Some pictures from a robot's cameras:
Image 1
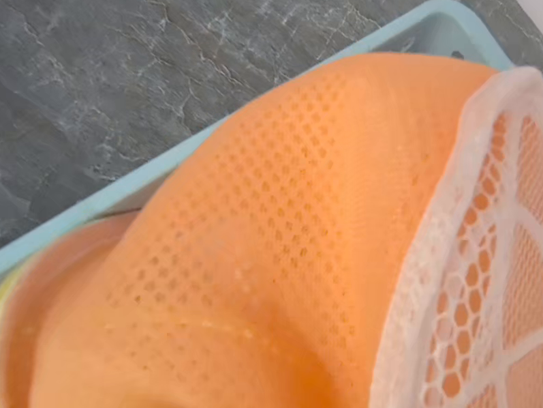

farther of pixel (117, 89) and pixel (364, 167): Pixel (117, 89).
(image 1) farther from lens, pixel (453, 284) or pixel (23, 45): Pixel (23, 45).
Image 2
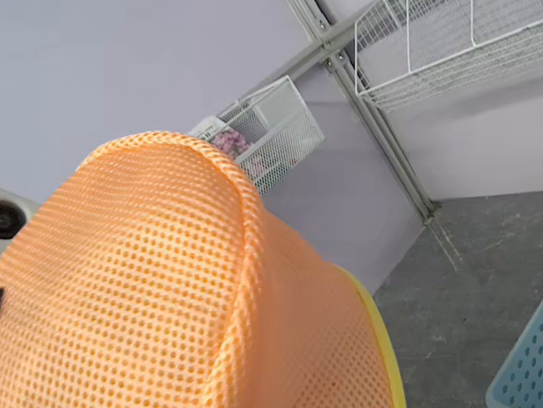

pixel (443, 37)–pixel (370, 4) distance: 142 mm.
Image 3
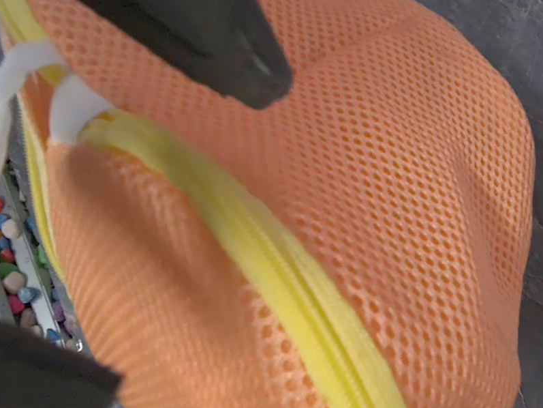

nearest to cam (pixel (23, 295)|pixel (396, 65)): Pixel (396, 65).
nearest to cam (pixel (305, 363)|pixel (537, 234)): Pixel (305, 363).
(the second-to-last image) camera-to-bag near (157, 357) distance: 157 mm.
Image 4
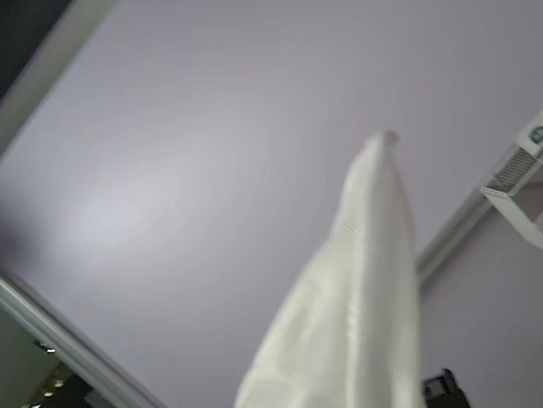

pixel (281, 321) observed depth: 137 mm.
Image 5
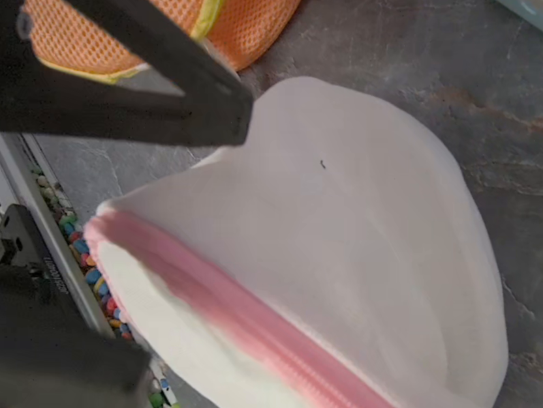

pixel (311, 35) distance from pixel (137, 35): 192 mm.
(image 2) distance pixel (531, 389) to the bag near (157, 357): 397 mm.
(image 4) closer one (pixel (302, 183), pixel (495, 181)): Pixel (495, 181).
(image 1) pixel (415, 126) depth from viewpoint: 88 mm.
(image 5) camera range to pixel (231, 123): 131 mm.
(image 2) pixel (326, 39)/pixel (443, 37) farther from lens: Pixel (326, 39).
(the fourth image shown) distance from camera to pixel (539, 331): 581 mm.
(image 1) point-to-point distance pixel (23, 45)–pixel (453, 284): 247 mm.
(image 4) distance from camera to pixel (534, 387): 586 mm.
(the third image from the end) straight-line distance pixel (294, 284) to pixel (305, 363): 14 mm.
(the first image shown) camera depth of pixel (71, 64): 259 mm.
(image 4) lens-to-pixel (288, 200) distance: 678 mm.
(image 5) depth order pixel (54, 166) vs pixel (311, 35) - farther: Pixel (54, 166).
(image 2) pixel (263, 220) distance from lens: 173 mm.
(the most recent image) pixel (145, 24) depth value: 114 mm.
